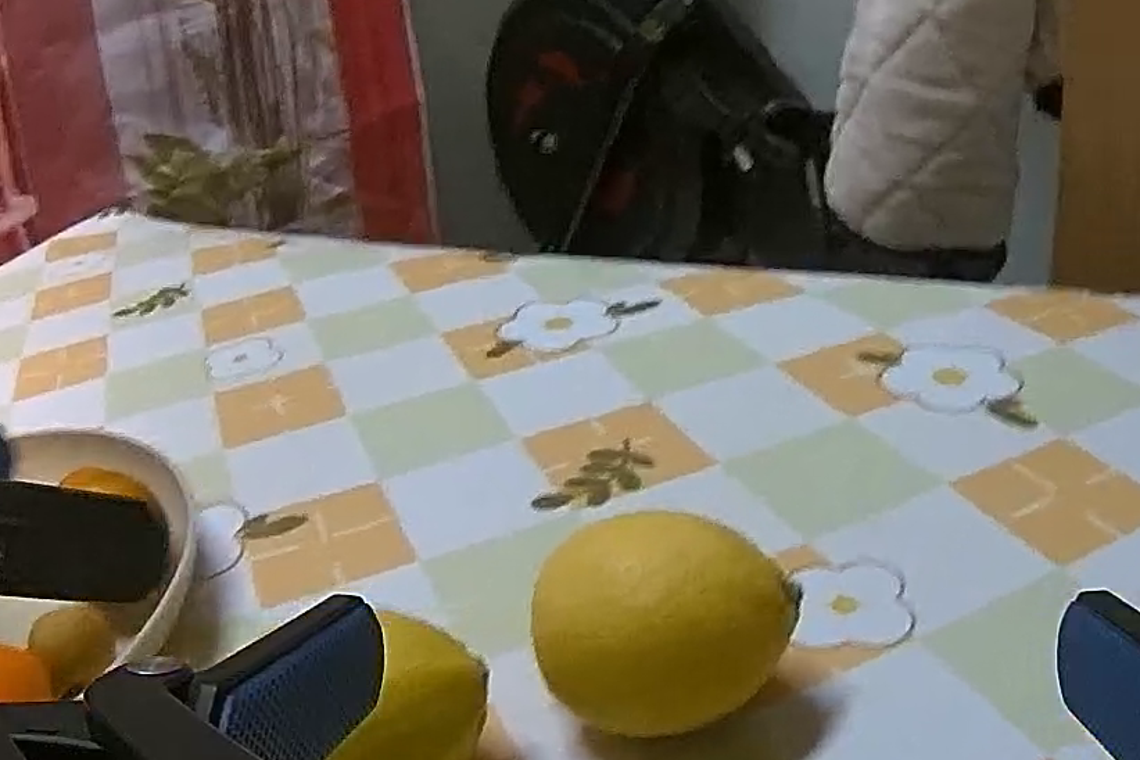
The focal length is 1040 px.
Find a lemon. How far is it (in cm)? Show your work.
Position in the image: (665, 619)
Edges: (531, 624), (793, 624)
Size in pixels = 793 - 531 = 262 px
Actual size ≈ 6.3 cm
Distance from the camera = focal length · actual size / size in pixels = 1040 · 6.3 / 262 = 25.0 cm
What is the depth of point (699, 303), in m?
0.49
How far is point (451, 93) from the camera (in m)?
1.61
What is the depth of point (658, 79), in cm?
126.9
